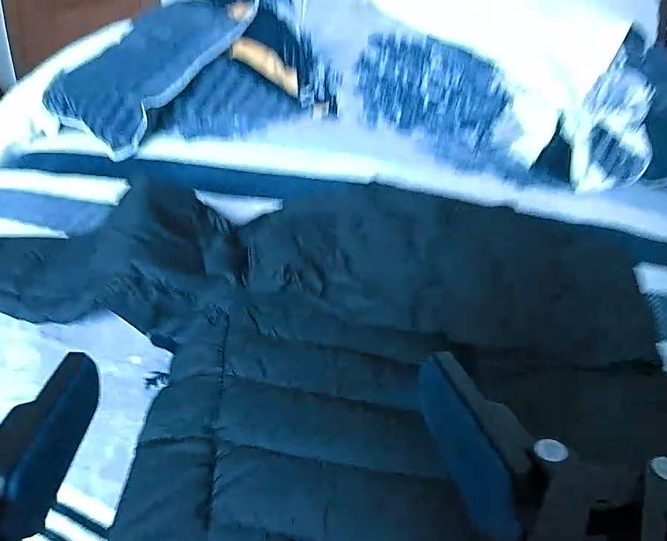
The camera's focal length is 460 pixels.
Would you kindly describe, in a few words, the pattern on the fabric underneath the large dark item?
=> Light and dark stripes
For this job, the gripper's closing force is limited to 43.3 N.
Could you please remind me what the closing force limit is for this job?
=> 43.3 N
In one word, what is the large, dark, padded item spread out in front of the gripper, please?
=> Jacket
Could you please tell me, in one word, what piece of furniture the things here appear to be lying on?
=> Bed
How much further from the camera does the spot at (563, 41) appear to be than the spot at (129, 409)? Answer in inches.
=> 17.7
